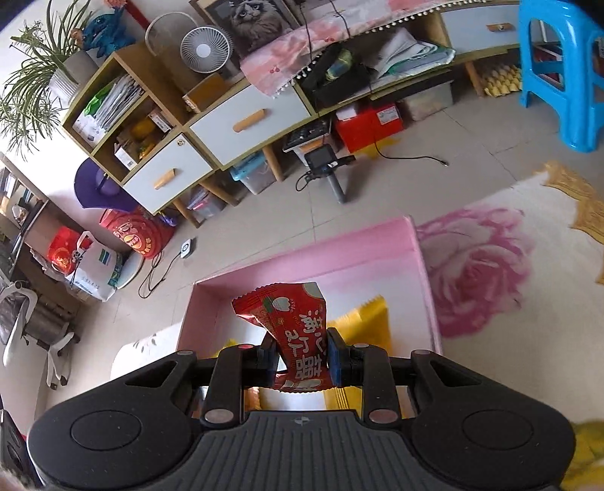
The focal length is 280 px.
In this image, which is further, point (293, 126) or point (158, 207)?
point (158, 207)

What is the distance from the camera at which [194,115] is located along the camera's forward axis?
2.540 feet

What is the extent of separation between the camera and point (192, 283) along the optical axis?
995 mm

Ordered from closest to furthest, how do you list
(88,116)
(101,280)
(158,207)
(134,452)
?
1. (134,452)
2. (88,116)
3. (158,207)
4. (101,280)

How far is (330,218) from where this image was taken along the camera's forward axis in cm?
81.5

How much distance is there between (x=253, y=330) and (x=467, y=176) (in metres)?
0.69

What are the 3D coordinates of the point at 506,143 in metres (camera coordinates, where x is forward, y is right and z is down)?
(0.620, 0.613, -0.372)

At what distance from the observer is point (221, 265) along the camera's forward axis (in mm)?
961

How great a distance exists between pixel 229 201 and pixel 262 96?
0.47 m

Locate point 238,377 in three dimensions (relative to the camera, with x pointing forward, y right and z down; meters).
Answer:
(0.074, -0.018, 0.031)

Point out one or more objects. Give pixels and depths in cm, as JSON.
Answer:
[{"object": "red packet", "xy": [298, 332], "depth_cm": 12.3}]

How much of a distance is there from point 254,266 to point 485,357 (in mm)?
226

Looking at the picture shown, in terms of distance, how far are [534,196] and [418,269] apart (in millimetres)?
152

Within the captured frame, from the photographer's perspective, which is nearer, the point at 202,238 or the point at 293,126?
the point at 293,126

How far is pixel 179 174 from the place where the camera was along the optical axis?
0.93 meters

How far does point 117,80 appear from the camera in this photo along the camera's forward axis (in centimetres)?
62.7

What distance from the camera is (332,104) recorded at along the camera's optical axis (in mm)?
794

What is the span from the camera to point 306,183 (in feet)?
3.14
